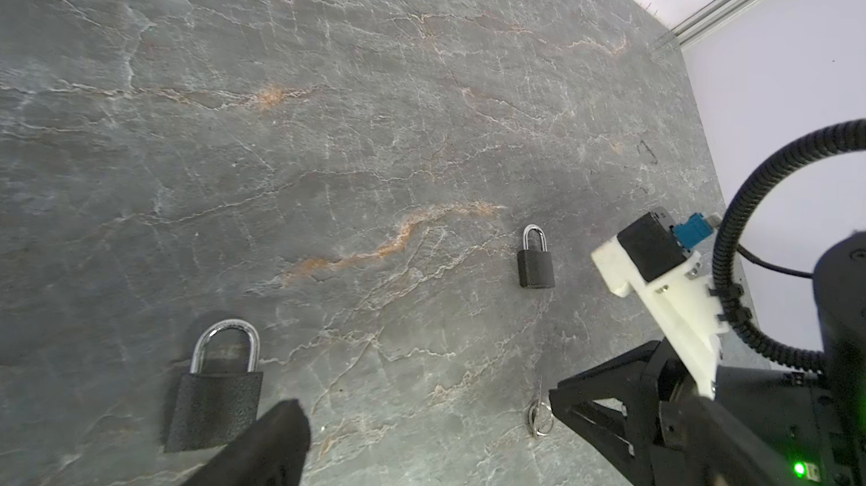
[request] Would moving the gripper rightward in the image take it from the small black padlock @ (535, 263) toward the large black padlock @ (216, 401)?
[reply] no
[request] If y increases upward from the bottom of the image, is the y of the small black padlock @ (535, 263) minus the y of the large black padlock @ (216, 401) positive or negative?
[reply] positive
[request] After a vertical cut through the gripper's center, which piece, right or left, should I keep to hold on to the large black padlock @ (216, 401)?
[reply] left
[request] With one ping from a sonar on the camera, would it pick up the echo off the large black padlock @ (216, 401) after the one off the small black padlock @ (535, 263)?
[reply] no
